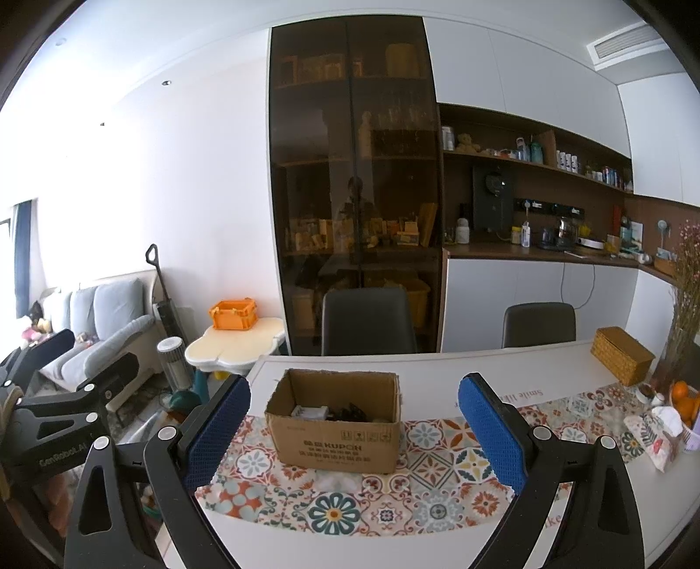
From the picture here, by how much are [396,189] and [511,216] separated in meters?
0.776

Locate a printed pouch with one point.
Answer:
(656, 440)

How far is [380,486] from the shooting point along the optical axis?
0.419 m

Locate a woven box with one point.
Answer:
[621, 355]

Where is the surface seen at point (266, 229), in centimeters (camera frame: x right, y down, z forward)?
(-57.3, -46.9, 165.4)

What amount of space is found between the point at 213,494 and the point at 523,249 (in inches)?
65.13

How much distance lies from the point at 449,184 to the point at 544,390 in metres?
1.276

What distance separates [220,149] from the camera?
1.478 metres

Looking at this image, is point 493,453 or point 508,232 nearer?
point 493,453

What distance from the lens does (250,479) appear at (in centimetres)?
42.6

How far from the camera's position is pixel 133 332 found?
56.66 inches

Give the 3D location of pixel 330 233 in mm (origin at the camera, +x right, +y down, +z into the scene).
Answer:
(-123, -346, 1351)

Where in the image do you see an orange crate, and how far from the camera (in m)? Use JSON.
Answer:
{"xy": [232, 315], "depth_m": 1.600}

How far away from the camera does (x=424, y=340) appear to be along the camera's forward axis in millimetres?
1538

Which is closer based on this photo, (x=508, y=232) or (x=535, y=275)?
(x=535, y=275)

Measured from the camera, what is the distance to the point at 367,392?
545 mm

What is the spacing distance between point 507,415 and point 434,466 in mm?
483

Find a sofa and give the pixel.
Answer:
(101, 320)

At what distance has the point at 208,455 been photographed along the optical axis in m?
0.074

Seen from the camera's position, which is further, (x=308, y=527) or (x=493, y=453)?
(x=308, y=527)

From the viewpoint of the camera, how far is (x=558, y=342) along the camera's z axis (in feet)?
2.681
